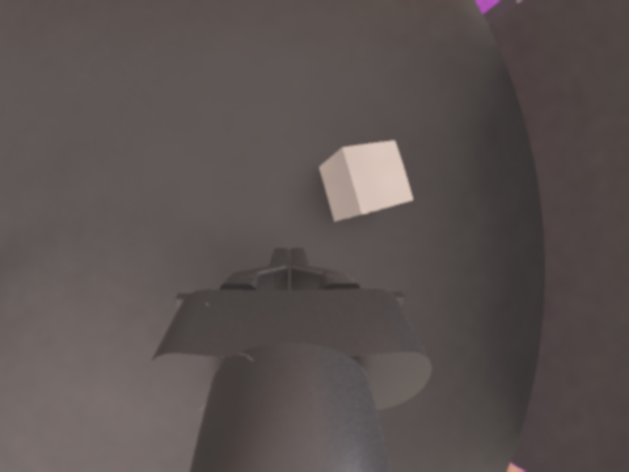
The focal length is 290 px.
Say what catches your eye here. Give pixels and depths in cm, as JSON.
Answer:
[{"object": "cube", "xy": [364, 180], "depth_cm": 21.4}]

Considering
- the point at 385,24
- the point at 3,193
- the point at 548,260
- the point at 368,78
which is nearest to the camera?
the point at 3,193

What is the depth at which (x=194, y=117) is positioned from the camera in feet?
0.736

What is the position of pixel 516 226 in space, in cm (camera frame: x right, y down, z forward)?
(30.7, -1.5, 36.0)

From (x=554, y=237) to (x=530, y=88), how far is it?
0.333 metres

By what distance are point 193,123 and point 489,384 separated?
0.493m

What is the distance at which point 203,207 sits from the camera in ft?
0.732

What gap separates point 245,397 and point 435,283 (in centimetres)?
28.3

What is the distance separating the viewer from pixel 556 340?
43.4 cm

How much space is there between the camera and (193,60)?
0.226 meters

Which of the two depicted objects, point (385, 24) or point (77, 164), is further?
point (385, 24)

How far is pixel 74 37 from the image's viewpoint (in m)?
0.180

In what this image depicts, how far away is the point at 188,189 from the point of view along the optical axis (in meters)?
0.219

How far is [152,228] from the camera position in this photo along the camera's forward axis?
8.18 inches

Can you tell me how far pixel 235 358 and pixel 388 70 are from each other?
0.345 meters

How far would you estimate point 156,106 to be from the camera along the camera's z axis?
213 millimetres

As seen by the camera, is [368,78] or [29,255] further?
[368,78]

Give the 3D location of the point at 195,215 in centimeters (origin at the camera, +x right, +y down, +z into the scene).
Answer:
(-9.7, -1.7, 22.0)
